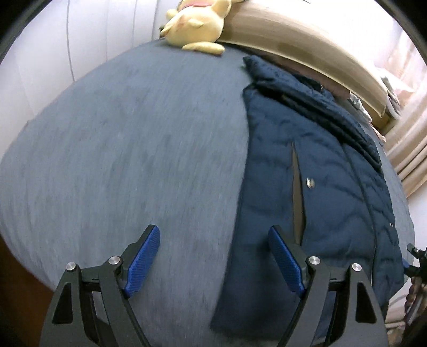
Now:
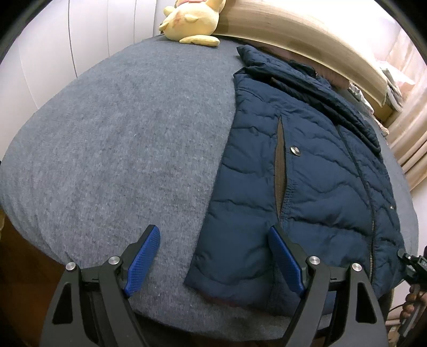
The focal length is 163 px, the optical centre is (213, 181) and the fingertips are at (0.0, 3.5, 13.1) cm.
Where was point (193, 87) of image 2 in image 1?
[201, 104]
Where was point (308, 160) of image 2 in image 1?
[321, 191]
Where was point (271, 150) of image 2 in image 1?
[289, 185]
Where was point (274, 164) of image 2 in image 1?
[292, 200]
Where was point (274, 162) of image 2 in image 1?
[292, 198]
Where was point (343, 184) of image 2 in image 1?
[351, 213]
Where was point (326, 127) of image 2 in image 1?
[334, 148]
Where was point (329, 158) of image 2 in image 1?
[339, 186]
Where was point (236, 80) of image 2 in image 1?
[246, 97]
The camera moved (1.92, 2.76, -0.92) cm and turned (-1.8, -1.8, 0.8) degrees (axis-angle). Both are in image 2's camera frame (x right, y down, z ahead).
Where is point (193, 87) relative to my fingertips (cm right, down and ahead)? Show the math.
In image 1: (201, 104)
Lens distortion: too large to triangulate
Estimated depth ~ 21.3 cm
Right of the camera ~ -3.0 cm
Down from the camera ~ -14.1 cm
From the fingertips = (right, down, depth) - fingertips = (-3.0, -14.1, 21.3) - (0.0, 3.5, 13.1) = (-3.0, -17.6, 8.2) cm
Between the fingers? no
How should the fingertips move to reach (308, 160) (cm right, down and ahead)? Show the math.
In image 1: (321, 191)
Lens distortion: too large to triangulate
Estimated depth ~ 15.5 cm
Right of the camera ~ 10.4 cm
Down from the camera ~ -2.3 cm
From the fingertips = (right, down, depth) - fingertips = (10.4, -2.3, 15.5) - (0.0, 3.5, 13.1) = (10.4, -5.8, 2.4) cm
Between the fingers? no
